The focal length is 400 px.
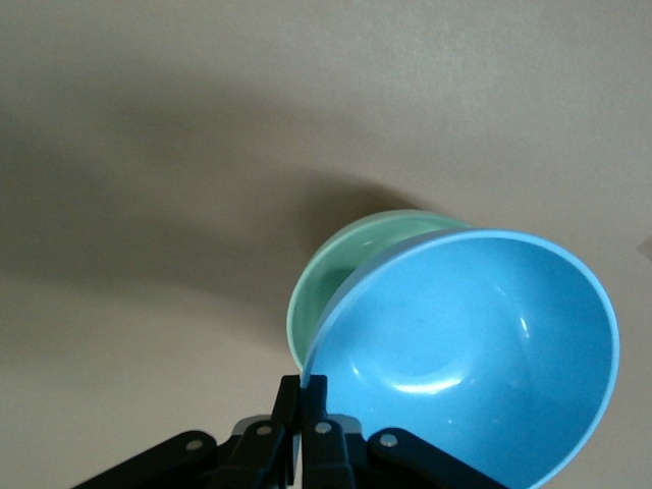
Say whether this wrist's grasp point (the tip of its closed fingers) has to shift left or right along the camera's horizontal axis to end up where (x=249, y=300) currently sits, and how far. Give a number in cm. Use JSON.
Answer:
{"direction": "left", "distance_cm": 4.5}

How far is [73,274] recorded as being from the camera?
0.258 m

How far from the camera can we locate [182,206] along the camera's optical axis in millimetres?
244

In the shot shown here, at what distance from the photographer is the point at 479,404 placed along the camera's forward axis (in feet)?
0.637

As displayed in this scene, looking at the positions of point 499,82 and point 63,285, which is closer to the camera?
point 499,82

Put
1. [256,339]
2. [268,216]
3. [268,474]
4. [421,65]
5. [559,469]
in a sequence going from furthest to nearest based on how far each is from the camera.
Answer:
1. [256,339]
2. [268,216]
3. [421,65]
4. [559,469]
5. [268,474]

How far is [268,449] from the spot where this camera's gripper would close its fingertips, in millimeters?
58

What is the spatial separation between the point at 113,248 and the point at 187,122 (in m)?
0.096

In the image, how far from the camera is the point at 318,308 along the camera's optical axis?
0.233 meters

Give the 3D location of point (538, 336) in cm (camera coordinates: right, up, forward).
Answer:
(9.6, -4.0, 18.0)

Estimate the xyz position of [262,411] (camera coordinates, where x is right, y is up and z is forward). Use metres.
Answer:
(-0.054, -0.131, 0.317)

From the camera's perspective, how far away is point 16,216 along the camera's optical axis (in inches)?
9.45

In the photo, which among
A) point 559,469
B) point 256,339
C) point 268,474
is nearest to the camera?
point 268,474

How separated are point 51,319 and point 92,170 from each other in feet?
0.381

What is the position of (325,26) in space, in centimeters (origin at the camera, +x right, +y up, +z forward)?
(-0.2, 11.8, 20.8)

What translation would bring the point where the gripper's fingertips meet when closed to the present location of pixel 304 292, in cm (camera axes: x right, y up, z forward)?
(-0.4, 3.8, 5.8)

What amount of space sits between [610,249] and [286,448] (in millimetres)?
264

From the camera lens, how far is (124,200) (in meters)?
0.240

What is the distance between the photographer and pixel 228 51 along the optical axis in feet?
0.689

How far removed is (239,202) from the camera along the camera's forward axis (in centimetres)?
24.5

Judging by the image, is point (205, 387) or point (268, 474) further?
point (205, 387)

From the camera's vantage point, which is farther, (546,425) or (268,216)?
(268,216)

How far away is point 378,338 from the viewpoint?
195mm

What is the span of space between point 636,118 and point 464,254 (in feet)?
0.530

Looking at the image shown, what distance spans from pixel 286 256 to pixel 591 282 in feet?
0.560

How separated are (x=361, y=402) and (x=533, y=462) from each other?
0.261 ft

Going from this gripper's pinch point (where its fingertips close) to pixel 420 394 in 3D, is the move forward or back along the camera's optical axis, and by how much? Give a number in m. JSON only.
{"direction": "forward", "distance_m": 0.038}
